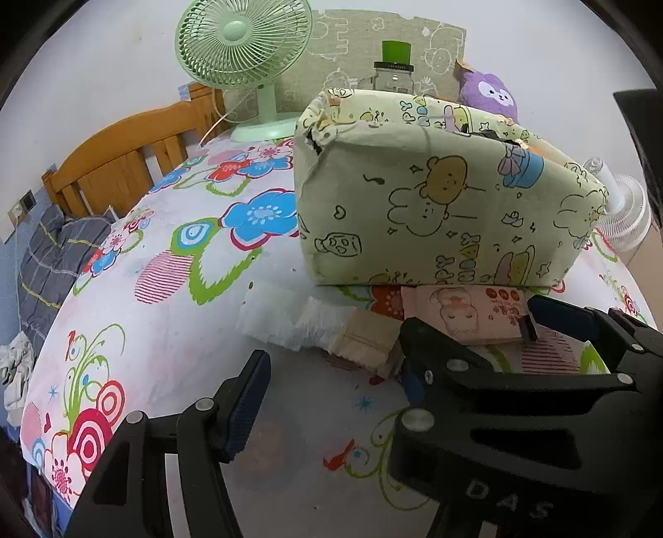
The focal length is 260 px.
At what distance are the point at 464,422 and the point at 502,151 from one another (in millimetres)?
102

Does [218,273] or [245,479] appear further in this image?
[218,273]

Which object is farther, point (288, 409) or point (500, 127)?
point (500, 127)

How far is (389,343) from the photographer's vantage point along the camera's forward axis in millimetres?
119

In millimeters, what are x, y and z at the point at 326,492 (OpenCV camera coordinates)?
(-3, 88, 85)

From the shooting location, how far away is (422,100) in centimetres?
17.7

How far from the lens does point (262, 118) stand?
394 millimetres

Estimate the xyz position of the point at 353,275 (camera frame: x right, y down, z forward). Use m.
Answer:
(0.011, -0.007, 0.144)

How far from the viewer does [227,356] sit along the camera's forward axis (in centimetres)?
12.9

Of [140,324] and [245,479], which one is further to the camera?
[140,324]

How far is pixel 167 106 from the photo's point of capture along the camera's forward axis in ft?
1.36

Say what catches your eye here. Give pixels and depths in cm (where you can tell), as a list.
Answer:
- green fan (245, 54)
- white fan (622, 215)
- white folded cloth (282, 319): 12.5 cm
- green-lidded jar (394, 70)
- purple plush (491, 91)
- wooden headboard (124, 166)

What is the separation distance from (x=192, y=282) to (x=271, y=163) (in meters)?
0.21

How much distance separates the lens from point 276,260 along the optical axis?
0.576ft

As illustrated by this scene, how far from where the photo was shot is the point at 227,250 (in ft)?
0.61

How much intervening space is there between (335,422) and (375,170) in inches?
4.33

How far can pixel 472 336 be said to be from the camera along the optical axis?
123 millimetres
